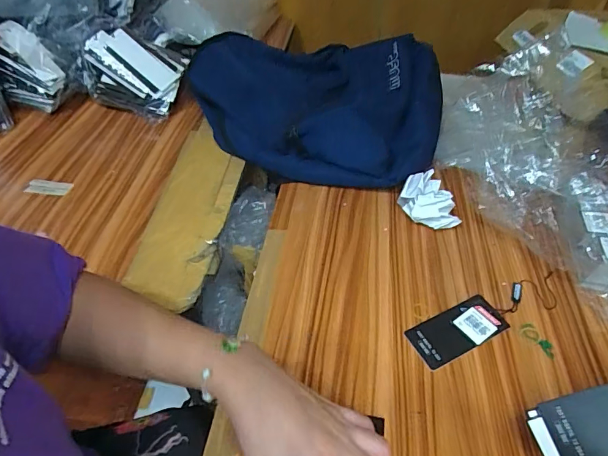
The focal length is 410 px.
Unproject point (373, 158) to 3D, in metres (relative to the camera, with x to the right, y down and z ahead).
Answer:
(0.097, -0.098, 0.569)

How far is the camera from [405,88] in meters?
0.65

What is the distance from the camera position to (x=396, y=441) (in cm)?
35.8

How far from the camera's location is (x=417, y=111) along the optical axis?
0.64 meters

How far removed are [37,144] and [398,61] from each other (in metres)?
0.62

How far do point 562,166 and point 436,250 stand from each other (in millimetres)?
192

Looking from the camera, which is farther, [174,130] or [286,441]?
[174,130]

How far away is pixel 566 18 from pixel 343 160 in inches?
19.09

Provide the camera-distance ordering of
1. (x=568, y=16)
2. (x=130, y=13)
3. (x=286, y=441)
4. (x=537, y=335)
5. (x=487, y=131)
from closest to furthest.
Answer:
1. (x=286, y=441)
2. (x=537, y=335)
3. (x=487, y=131)
4. (x=568, y=16)
5. (x=130, y=13)

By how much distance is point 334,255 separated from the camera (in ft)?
1.68

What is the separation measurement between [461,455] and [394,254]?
0.23 meters

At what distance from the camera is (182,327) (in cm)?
33.0

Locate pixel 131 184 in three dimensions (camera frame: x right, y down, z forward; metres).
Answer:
(-0.258, -0.065, 0.618)

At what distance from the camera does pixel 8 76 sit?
0.69 metres

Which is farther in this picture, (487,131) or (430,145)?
(430,145)

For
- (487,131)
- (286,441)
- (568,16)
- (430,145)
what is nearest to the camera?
(286,441)

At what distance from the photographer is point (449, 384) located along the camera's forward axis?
39.5cm

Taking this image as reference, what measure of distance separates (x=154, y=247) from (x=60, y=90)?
40.5cm

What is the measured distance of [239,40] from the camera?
76.5cm

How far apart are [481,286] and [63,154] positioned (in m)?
0.67

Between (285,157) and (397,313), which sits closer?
(397,313)

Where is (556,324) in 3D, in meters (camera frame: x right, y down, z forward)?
(0.280, 0.107, 0.447)

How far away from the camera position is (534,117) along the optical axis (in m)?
0.47
